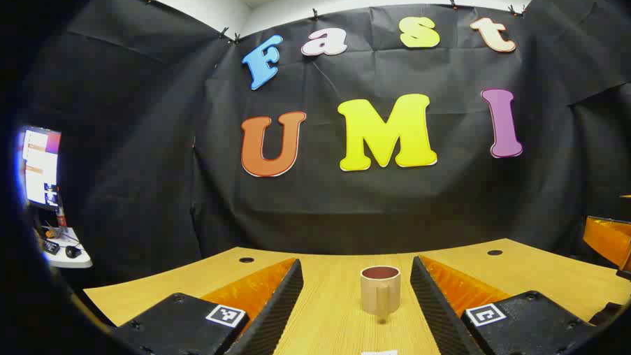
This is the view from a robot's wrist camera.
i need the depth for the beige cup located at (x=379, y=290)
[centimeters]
About 30.2 cm.
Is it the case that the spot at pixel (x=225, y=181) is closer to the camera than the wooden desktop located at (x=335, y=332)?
No.
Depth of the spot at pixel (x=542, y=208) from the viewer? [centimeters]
Maybe 49.9 cm.
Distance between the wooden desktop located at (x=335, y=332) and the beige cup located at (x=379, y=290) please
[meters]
0.112 m or so.
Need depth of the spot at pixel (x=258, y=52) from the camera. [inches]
Roughly 37.8 in.
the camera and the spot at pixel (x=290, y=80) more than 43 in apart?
No.
